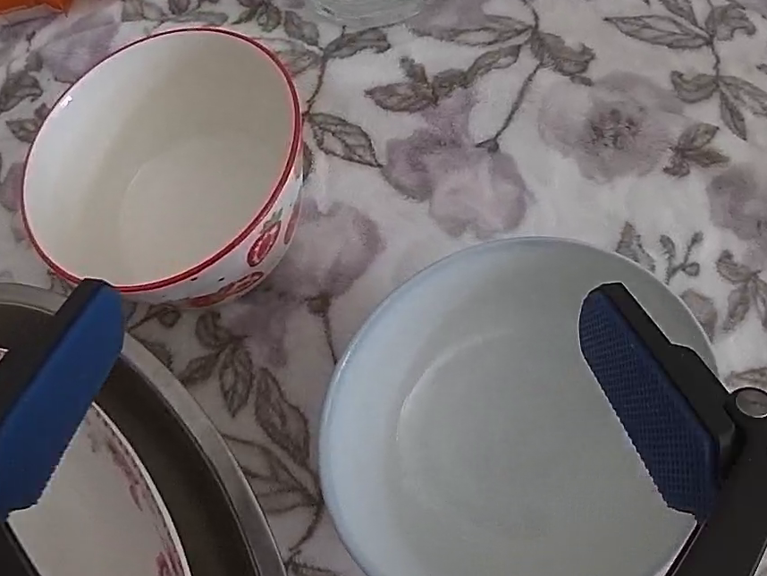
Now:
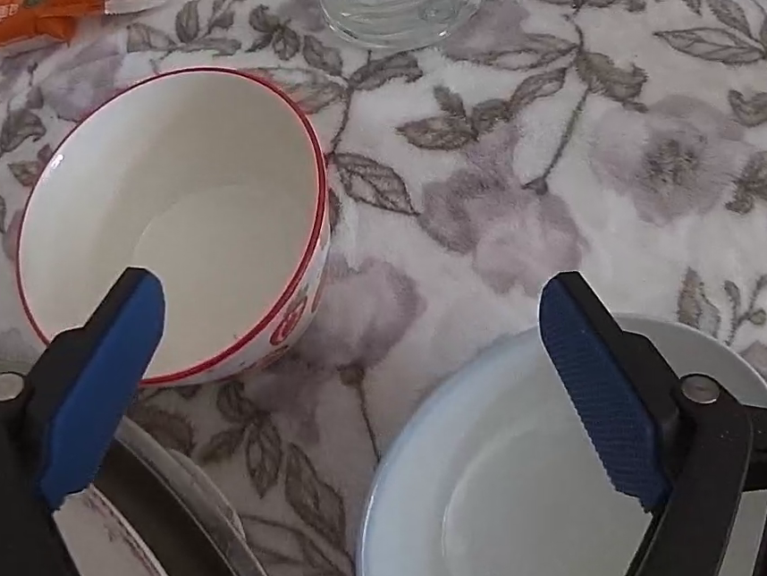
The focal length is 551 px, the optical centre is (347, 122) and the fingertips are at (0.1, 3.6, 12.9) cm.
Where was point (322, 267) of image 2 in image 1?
[294, 206]
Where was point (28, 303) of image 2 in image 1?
[35, 238]
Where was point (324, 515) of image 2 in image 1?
[289, 434]
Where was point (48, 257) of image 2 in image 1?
[49, 199]
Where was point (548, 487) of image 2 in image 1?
[495, 396]
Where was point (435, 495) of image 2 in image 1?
[389, 402]
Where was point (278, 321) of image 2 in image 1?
[254, 239]
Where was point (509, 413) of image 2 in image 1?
[457, 330]
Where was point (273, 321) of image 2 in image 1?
[250, 237]
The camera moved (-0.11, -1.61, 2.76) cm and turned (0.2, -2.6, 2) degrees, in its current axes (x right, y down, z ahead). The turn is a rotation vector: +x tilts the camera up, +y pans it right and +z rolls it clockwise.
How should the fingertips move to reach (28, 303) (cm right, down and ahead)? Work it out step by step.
In image 1: (35, 238)
Lens distortion: too large to triangulate
Depth ≈ 15.2 cm
Right of the camera ≈ -10.5 cm
Down from the camera ≈ 5.9 cm
From the fingertips = (right, down, depth) - fingertips = (-10.5, 5.9, 15.2) - (0.1, 3.6, 12.9) = (-10.6, 2.3, 2.3) cm
Would the fingertips close on that exact spot? no
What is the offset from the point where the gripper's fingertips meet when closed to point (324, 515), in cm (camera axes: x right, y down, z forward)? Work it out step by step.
In image 1: (289, 434)
Lens distortion: too large to triangulate
Depth ≈ 14.9 cm
Right of the camera ≈ -0.8 cm
Down from the camera ≈ 13.1 cm
From the fingertips = (right, down, depth) - fingertips = (-0.8, 13.1, 14.9) - (0.1, 3.6, 12.9) = (-0.9, 9.5, 2.0) cm
Would the fingertips close on that exact spot? no
